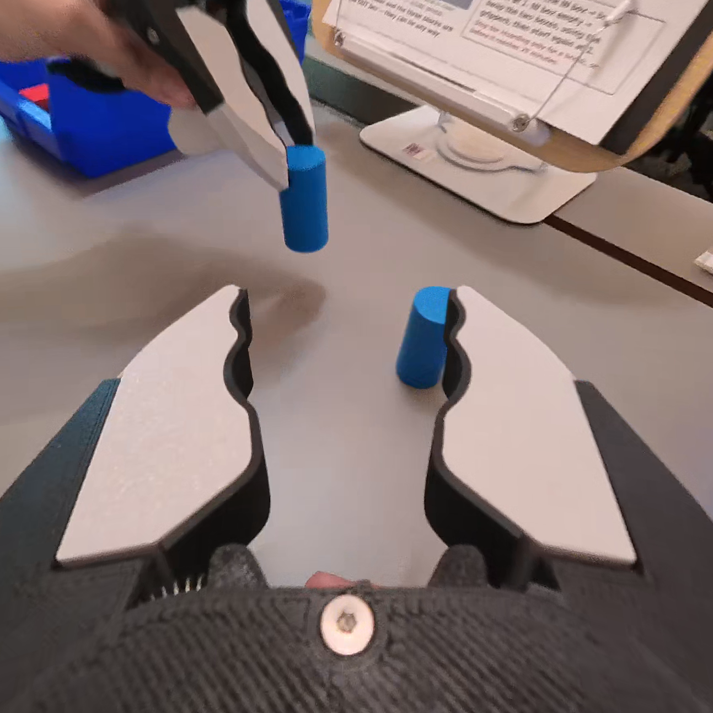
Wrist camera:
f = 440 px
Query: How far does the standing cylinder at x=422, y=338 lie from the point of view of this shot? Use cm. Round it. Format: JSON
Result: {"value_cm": 25}
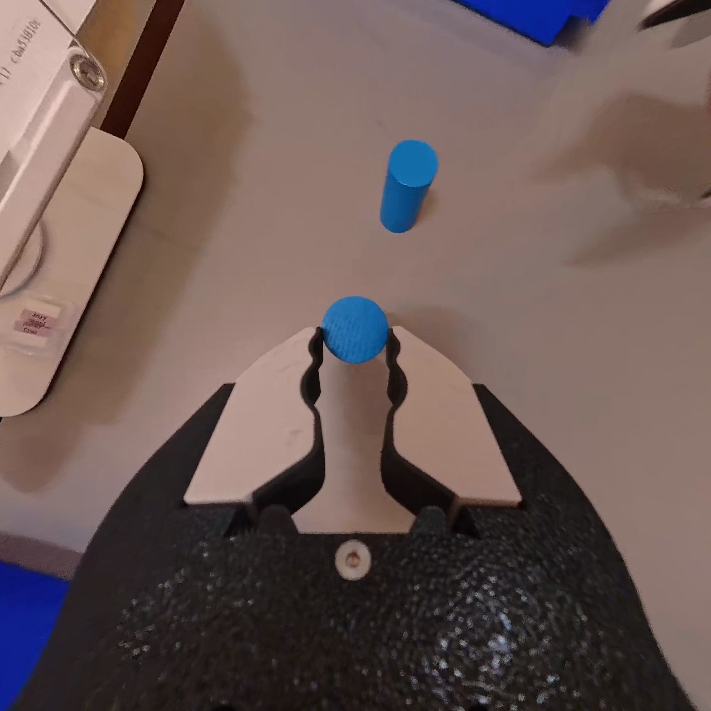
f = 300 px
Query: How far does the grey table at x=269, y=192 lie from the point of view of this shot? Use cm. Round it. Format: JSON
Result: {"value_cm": 24}
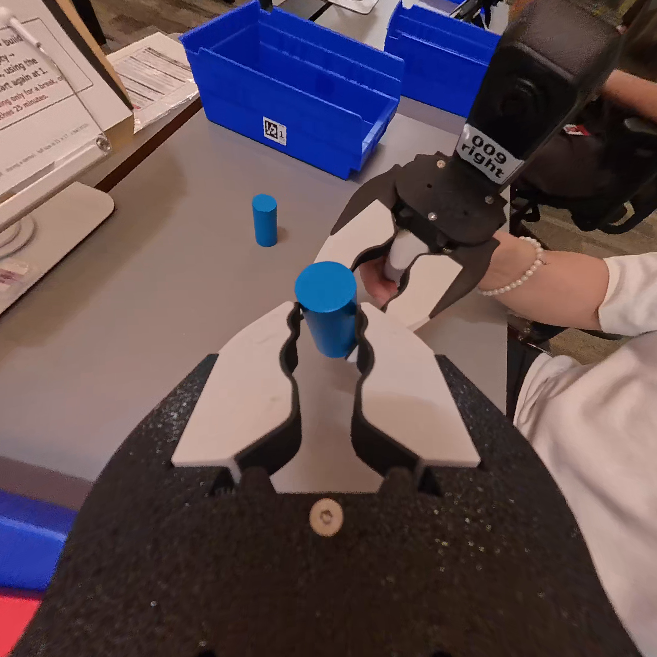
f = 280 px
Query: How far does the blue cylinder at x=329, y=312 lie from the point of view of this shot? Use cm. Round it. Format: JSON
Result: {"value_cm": 13}
